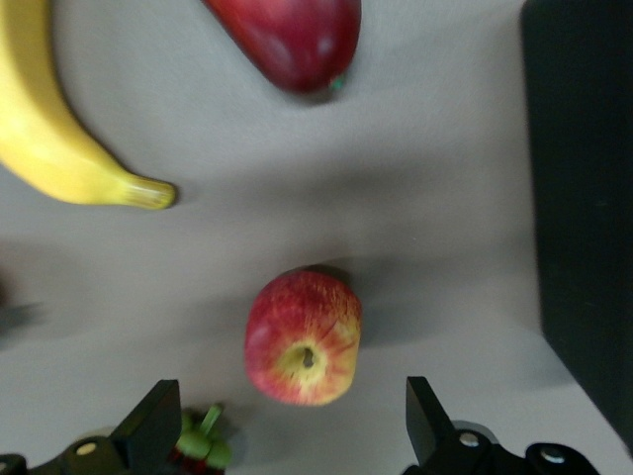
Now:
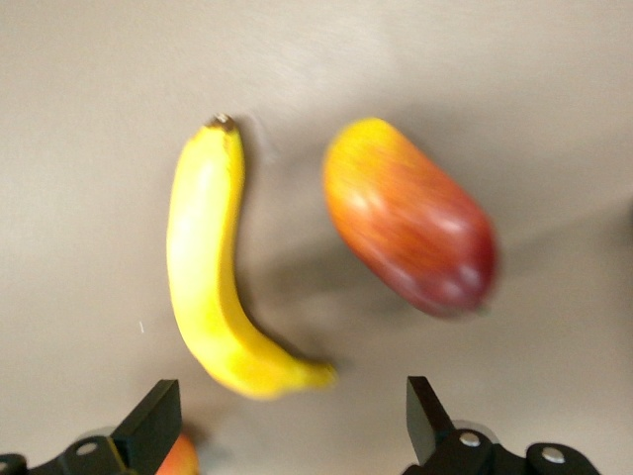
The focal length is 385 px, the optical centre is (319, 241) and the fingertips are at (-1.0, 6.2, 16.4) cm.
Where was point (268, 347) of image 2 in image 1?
[85, 141]
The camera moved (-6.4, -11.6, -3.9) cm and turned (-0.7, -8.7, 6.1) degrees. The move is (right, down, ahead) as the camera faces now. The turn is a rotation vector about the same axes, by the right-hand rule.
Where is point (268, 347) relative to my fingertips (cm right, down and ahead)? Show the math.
Match in image 1: (85, 141)
Lens distortion: small
Without the rotation = (85, 141) rotated by (0.7, 8.7, -6.1) degrees = (150, 164)
Disparity in y = 164 - 347 = -183 px
Pixels from centre = 164 - 241 = -77 px
Depth = (focal length * move down - pixels from centre * move ahead) / disparity = (385 * (-11.6) - (-77) * (-3.9)) / (-183) = (-4466 - 300.3) / (-183) = -4766.3 / (-183) = 26.0 cm
Right of the camera = (x - centre x) * depth / focal length = (268 - 319) * 26.0 / 385 = -3.4 cm
Down from the camera = (y - centre y) * depth / focal length = (347 - 241) * 26.0 / 385 = 7.2 cm
From the fingertips = (right, down, depth) - fingertips = (-3.4, 7.2, 26.0) - (-1.0, 6.2, 16.4) = (-2.4, 1.0, 9.6) cm
Between the fingers? no
